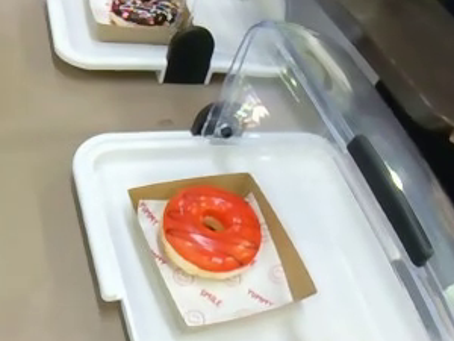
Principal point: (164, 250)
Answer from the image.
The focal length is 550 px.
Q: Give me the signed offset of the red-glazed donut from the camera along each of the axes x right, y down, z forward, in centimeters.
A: (4.1, -2.2, 49.3)
